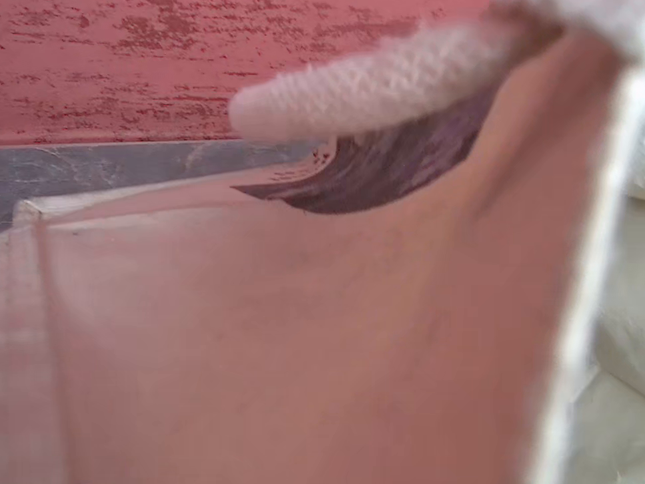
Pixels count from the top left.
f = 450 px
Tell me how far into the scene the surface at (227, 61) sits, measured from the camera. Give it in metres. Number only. 0.458
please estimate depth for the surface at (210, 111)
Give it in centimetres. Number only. 49.6
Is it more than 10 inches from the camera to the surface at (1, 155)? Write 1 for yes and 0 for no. 1
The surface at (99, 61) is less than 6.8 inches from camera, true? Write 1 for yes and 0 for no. 0
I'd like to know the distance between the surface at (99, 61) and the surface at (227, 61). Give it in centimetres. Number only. 12.1
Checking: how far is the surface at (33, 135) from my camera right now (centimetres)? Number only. 45.7
